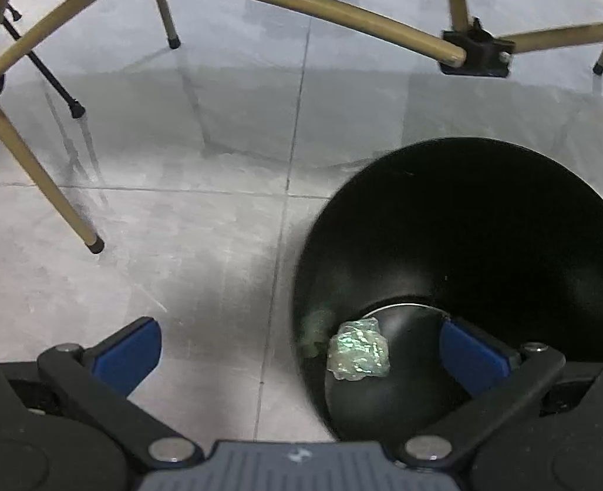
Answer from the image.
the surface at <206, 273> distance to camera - 21 inches.
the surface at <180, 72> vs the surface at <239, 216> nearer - The surface at <239, 216>.
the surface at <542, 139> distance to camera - 23 inches.
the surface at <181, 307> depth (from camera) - 20 inches.
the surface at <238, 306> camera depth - 20 inches.
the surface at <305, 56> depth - 27 inches.
